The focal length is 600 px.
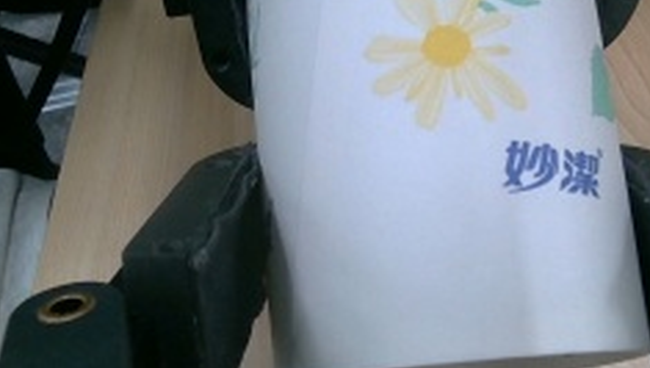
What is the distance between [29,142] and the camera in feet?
1.390

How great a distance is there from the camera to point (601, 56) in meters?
0.083

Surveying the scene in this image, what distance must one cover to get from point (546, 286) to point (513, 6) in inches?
1.40

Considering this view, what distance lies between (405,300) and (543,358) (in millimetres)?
18

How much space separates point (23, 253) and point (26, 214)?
32 mm

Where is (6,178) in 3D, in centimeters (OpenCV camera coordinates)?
(-16.7, -0.3, 33.6)

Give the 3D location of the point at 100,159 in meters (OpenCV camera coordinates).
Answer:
(-0.098, -0.011, 0.276)

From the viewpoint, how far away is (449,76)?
0.074 m

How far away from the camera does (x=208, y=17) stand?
0.116 m

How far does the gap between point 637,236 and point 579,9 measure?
33 mm

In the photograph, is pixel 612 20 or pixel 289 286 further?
pixel 612 20

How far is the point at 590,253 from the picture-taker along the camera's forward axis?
0.072 meters

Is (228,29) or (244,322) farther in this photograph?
(228,29)

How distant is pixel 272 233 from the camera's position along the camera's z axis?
8.6 cm

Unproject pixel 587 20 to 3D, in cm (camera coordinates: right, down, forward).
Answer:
(3.7, -2.3, 8.1)

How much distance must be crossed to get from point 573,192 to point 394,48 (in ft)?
0.095

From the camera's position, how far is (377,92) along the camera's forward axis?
0.075 metres

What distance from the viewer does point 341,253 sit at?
75 millimetres

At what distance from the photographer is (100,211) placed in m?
0.257

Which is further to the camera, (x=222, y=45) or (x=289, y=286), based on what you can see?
(x=222, y=45)

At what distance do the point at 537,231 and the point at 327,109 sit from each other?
1.20 inches
